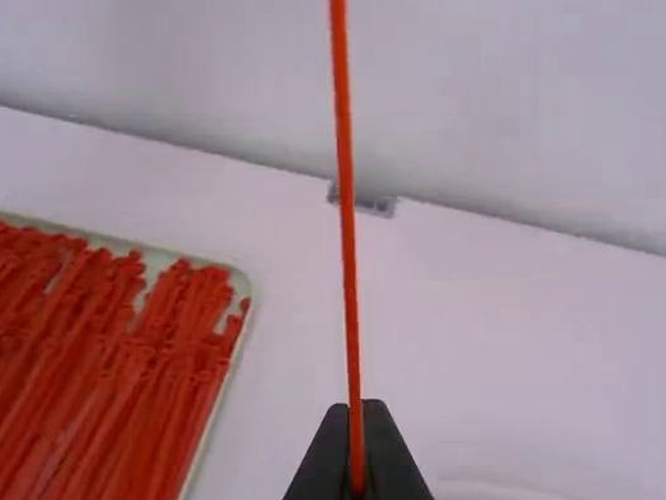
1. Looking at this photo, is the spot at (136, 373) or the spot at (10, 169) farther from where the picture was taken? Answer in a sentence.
The spot at (10, 169) sits farther back.
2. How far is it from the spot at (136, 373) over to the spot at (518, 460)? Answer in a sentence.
I'd say 27 centimetres.
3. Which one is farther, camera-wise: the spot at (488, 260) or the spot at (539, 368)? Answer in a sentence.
I think the spot at (488, 260).
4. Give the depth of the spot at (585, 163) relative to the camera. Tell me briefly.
44 centimetres from the camera.
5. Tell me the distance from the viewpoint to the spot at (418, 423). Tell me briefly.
Looks like 36 centimetres.
